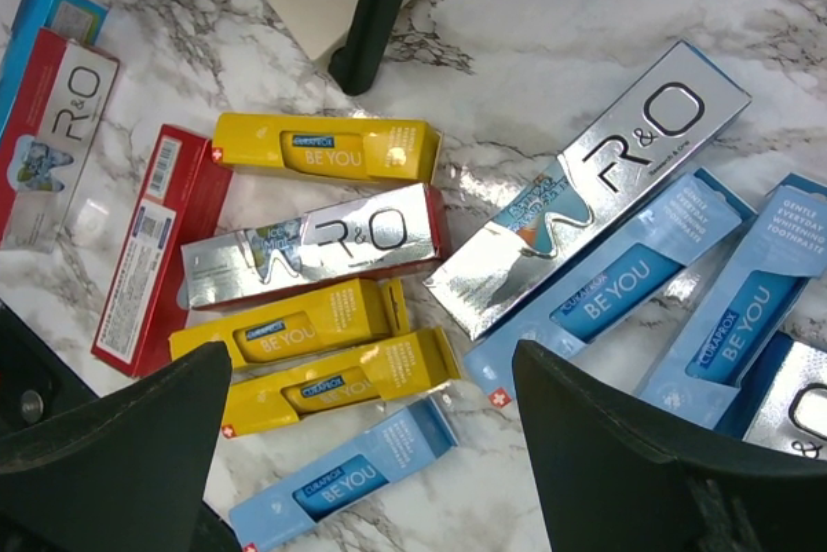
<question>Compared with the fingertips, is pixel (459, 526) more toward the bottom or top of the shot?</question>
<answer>bottom</answer>
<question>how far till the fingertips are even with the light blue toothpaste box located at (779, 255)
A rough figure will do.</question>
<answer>0.09 m</answer>
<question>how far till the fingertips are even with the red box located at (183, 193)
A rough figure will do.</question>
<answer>0.22 m</answer>
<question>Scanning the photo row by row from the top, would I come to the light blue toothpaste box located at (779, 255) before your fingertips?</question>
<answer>yes</answer>
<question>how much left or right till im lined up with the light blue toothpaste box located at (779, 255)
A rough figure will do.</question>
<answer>right 0.20 m</answer>
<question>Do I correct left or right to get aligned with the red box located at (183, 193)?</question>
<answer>left</answer>
